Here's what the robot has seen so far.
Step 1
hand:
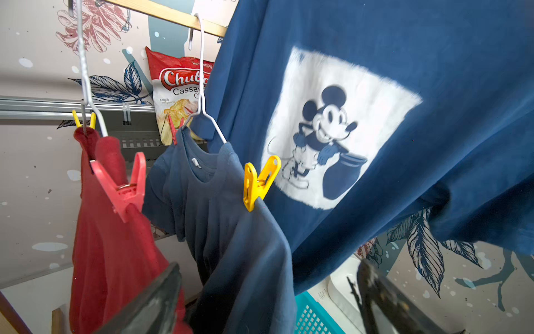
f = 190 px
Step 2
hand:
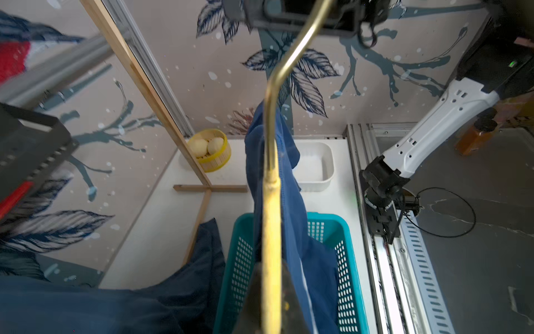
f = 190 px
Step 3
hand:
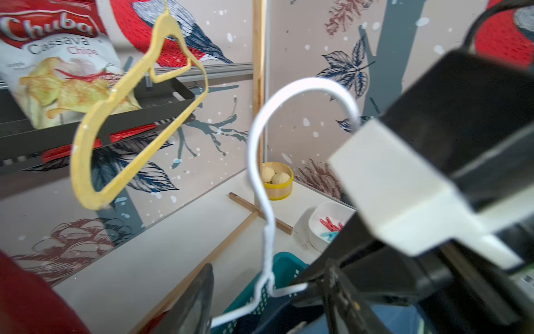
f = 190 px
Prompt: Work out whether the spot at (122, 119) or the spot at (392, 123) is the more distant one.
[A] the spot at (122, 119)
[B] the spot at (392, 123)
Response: A

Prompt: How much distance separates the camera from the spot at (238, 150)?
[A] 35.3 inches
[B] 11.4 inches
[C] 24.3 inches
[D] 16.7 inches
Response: A

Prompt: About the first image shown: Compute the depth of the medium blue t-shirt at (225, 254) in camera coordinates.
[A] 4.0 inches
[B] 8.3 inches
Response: B

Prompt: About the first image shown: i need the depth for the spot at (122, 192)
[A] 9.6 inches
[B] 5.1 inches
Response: B

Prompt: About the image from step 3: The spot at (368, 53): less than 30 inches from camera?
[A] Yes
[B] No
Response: A

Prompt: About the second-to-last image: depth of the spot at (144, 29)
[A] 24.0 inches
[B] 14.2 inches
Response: A

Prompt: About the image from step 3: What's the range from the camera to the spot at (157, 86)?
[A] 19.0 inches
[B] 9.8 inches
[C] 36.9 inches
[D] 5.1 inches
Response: A

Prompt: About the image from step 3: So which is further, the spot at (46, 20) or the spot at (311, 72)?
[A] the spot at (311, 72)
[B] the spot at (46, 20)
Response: A

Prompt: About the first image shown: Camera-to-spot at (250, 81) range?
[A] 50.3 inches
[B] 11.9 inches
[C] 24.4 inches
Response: B

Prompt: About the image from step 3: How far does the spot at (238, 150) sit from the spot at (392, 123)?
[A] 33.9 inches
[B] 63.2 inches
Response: A

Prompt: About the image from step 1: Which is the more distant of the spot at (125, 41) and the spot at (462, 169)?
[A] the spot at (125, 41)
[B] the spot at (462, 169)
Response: A

